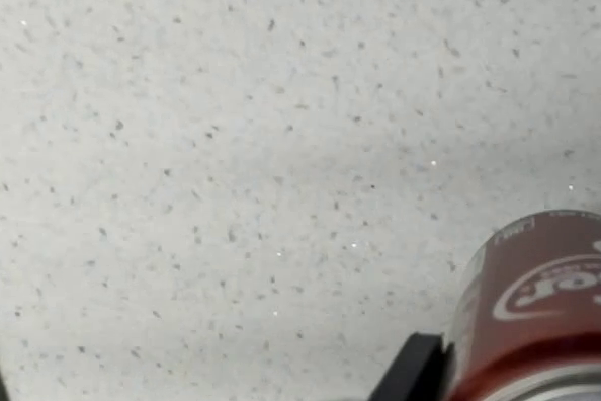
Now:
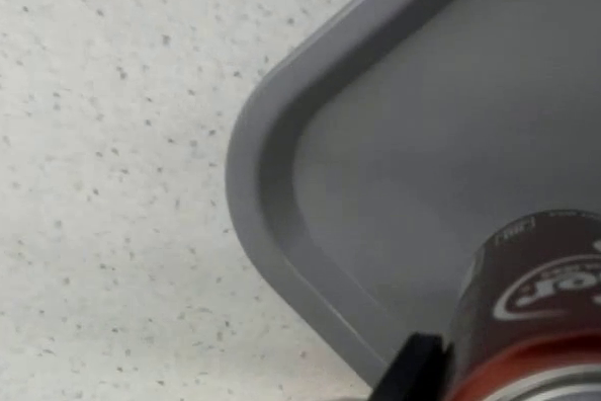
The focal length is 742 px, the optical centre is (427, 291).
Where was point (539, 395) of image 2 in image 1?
moved
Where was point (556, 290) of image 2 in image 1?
moved
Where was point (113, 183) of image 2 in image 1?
hidden
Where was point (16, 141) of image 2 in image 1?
[341, 355]
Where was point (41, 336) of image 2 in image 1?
out of view
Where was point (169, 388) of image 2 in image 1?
out of view
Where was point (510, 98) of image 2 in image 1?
out of view
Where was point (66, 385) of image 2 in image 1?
out of view
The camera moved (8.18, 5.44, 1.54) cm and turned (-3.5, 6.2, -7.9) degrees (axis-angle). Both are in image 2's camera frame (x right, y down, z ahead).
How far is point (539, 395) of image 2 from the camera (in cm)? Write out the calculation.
Match in image 1: it moved, so can't triangulate
Depth ≈ 10.9 cm
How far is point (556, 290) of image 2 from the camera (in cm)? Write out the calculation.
Match in image 1: it moved, so can't triangulate
Depth ≈ 13.5 cm
